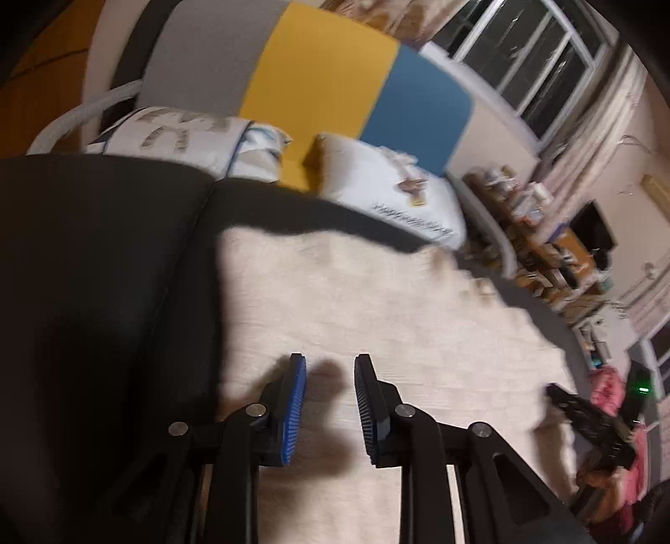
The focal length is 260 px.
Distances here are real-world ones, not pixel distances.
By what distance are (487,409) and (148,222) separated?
0.294 metres

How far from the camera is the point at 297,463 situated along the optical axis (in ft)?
0.299

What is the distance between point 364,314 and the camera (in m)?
0.158

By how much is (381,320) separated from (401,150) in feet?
2.575

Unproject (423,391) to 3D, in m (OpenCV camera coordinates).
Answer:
(0.055, 0.058, 0.136)

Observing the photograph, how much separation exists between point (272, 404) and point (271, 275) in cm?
7.8

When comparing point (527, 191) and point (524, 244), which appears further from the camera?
point (527, 191)

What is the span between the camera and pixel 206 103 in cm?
53.2

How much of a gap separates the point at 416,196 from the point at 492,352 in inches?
22.04

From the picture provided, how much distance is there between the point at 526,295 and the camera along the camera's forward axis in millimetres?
416

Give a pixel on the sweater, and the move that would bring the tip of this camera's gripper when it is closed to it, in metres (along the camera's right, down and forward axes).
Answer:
(377, 301), offset (0.032, -0.028, 0.040)

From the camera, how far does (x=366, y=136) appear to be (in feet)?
2.277

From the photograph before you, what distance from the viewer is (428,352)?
0.160 meters

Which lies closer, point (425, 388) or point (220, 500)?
point (220, 500)

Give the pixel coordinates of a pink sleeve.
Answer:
[612, 389]

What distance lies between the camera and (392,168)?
2.089 ft

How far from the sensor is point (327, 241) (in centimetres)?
18.8

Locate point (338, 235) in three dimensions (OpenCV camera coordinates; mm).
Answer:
(7, -44, 201)

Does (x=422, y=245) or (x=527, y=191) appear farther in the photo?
(x=527, y=191)
